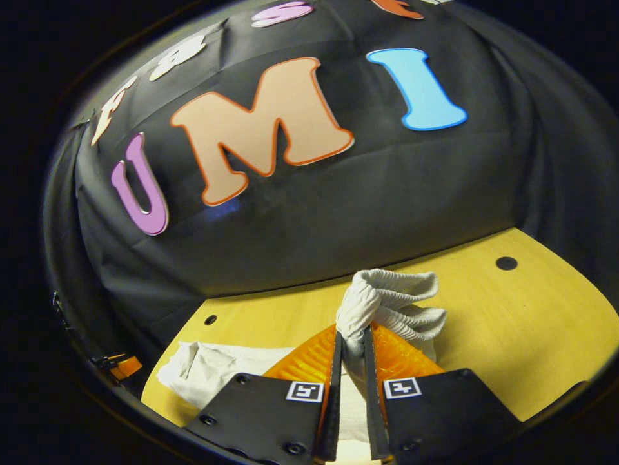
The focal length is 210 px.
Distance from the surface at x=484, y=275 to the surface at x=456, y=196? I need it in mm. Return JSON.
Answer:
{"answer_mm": 210}
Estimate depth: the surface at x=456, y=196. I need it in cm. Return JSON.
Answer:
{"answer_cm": 36.6}
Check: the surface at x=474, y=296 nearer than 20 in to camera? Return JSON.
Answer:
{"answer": true}
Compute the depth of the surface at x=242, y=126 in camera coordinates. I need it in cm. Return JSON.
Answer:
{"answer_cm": 35.1}
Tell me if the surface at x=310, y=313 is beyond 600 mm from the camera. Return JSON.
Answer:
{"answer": false}
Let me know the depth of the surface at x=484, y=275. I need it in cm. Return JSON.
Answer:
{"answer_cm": 30.2}
